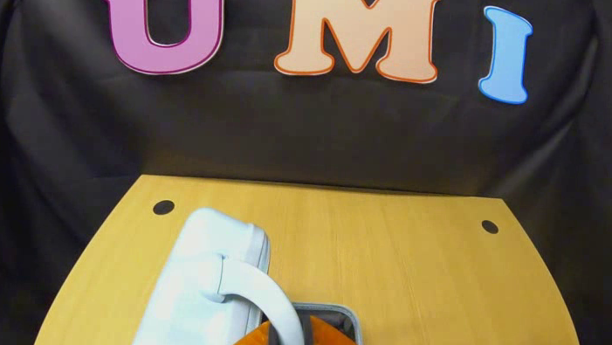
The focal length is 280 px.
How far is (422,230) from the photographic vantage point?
0.59 metres

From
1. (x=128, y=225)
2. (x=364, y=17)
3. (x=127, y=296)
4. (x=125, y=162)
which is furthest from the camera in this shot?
(x=125, y=162)

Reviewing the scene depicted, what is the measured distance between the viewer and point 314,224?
0.59 meters

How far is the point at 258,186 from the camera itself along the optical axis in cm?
70.4

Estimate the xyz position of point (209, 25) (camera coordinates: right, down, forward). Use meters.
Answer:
(-0.177, -0.327, 0.447)

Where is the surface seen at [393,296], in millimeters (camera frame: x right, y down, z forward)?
(158, 244, 431)

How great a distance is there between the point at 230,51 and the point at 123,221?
0.49 metres

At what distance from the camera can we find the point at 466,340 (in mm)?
338

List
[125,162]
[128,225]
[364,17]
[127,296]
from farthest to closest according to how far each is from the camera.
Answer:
[125,162] → [128,225] → [364,17] → [127,296]

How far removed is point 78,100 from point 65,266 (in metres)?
0.69

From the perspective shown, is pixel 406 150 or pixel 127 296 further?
pixel 406 150

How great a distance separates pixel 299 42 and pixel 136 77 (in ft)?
1.17

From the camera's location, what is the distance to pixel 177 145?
2.036ft

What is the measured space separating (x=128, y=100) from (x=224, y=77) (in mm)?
246

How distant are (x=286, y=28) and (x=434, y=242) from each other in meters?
0.58

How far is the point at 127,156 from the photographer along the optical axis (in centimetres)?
63.7

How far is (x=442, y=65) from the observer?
49.7 centimetres

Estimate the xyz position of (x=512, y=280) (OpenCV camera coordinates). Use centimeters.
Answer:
(46.5, 25.2, 45.2)

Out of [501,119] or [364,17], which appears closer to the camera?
[364,17]

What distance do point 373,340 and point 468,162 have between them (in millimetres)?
548

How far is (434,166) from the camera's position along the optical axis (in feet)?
2.16

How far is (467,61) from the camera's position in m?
0.49

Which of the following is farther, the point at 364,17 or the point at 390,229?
the point at 390,229
